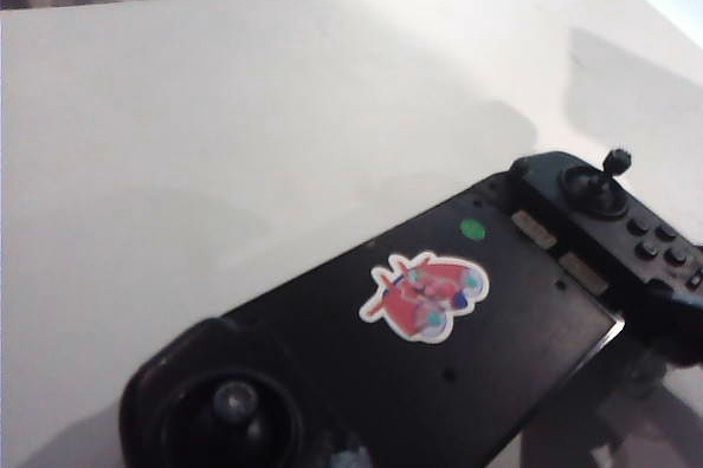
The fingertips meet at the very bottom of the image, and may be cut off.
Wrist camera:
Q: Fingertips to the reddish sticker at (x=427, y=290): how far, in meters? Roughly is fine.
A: Roughly 0.09 meters.
